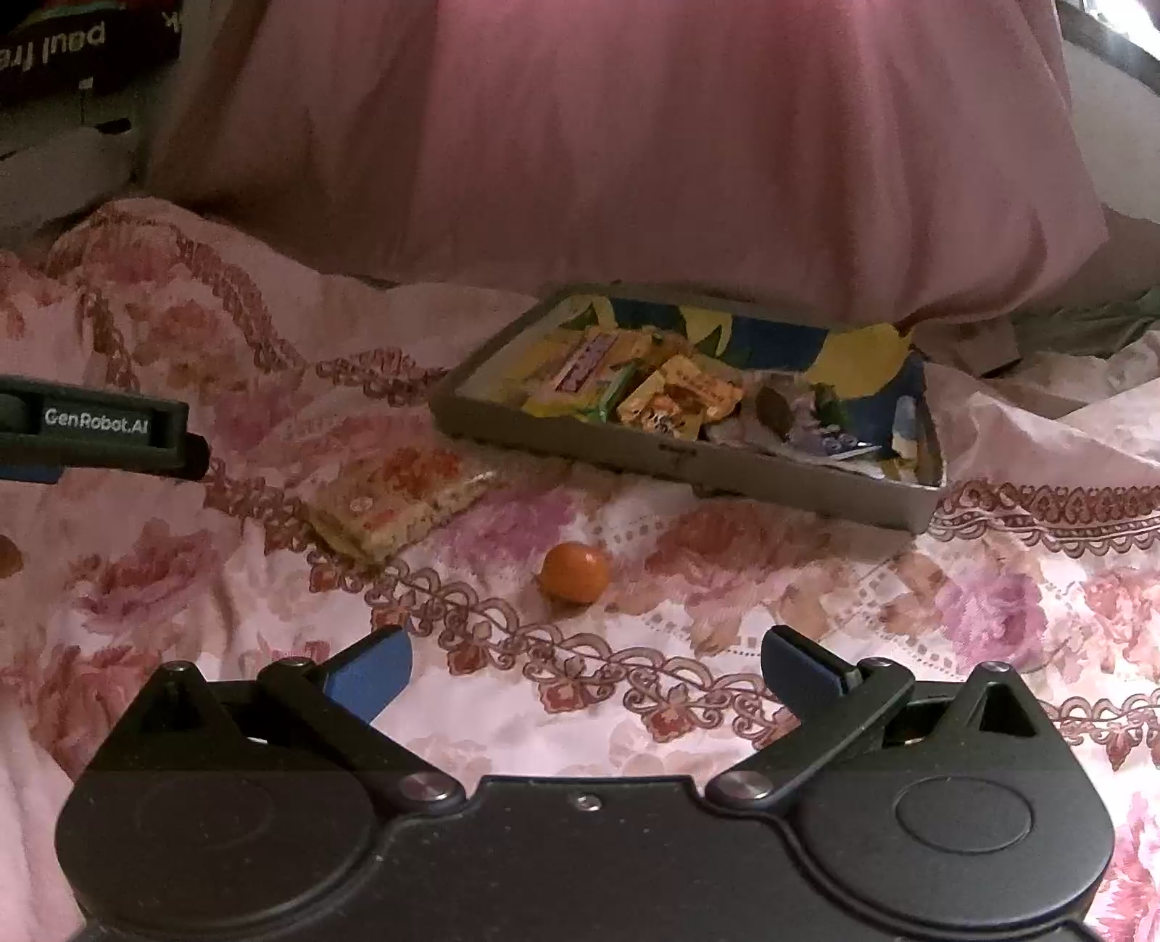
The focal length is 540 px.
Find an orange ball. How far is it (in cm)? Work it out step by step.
Pixel: (573, 574)
Opposite edges: (544, 562), (608, 584)
Size in the image = √((608 - 544)² + (584 - 562)²) = 68 px
Real size ≈ 3.4 cm
Distance = focal length × real size / size in the image = 540 × 3.4 / 68 = 27.0 cm
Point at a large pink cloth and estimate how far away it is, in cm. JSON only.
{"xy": [863, 161], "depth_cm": 41.6}
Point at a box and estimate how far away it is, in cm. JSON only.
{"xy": [718, 469], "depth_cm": 32.1}
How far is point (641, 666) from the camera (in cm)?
23.9
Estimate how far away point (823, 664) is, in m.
0.10
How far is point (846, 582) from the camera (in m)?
0.27
